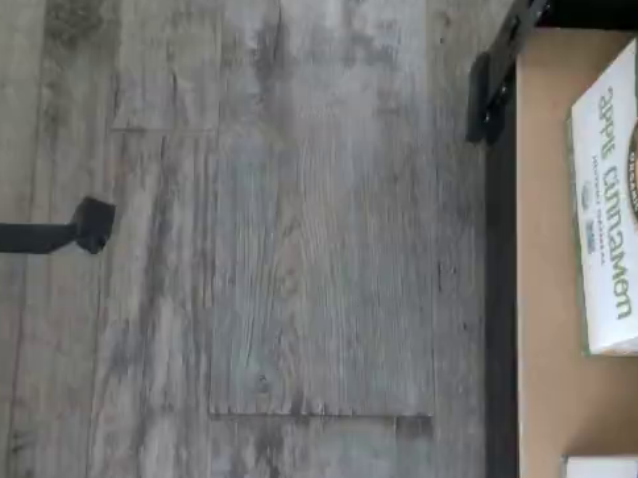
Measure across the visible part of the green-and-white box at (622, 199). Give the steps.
Real span ≈ 12.9 cm
Opposite edges: (622, 53), (622, 352)
Apparent span = 352 − 53 = 299 px
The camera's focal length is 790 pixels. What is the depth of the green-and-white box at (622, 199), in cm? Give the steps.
Depth = focal length × real span ÷ apparent span = 790 × 12.9 ÷ 299 = 34.1 cm
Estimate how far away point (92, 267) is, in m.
0.486
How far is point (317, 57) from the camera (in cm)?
50.5
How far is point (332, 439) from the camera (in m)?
0.459
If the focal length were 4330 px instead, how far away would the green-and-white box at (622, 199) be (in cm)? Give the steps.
Depth = focal length × real span ÷ apparent span = 4330 × 12.9 ÷ 299 = 186.8 cm
